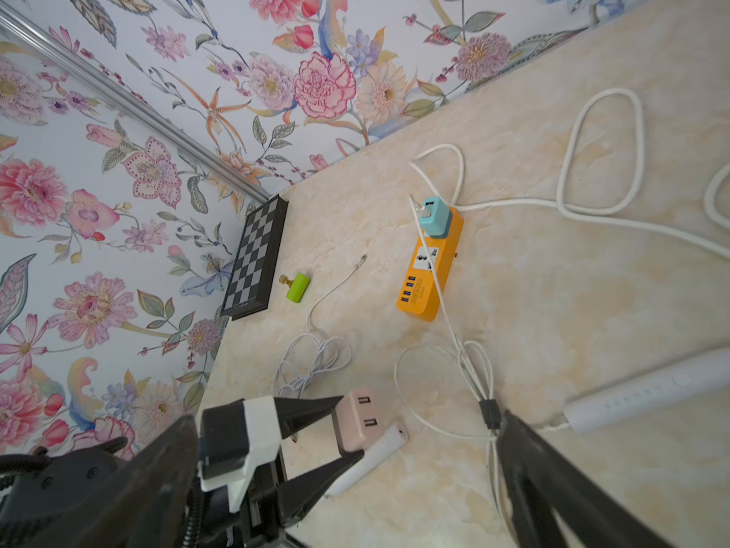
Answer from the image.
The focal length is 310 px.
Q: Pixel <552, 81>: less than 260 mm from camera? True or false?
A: false
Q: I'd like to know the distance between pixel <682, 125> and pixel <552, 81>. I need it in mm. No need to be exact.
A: 185 mm
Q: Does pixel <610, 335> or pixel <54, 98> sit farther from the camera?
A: pixel <54, 98>
